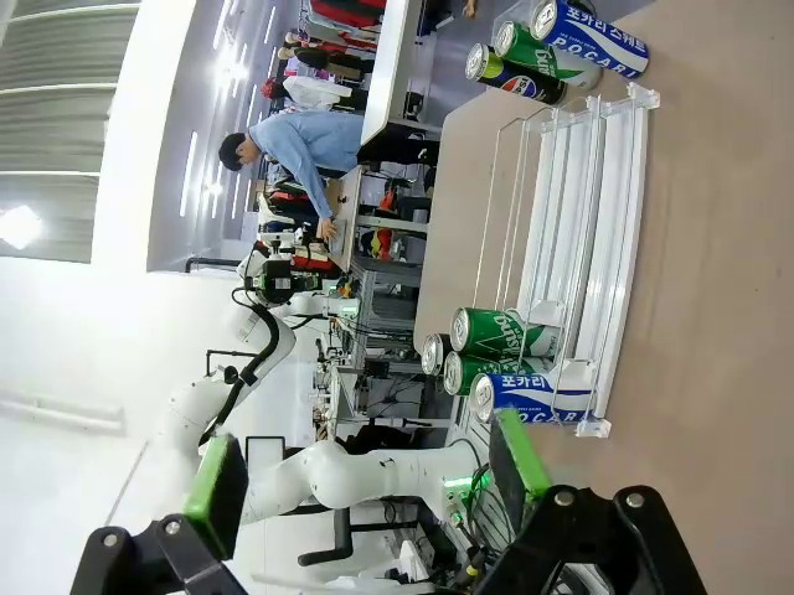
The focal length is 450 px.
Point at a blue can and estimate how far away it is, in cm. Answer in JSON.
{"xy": [527, 393], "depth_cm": 43.6}
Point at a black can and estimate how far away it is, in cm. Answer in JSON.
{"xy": [511, 77], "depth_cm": 53.5}
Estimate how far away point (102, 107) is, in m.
2.982
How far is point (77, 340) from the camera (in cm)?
331.9
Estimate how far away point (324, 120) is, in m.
2.383
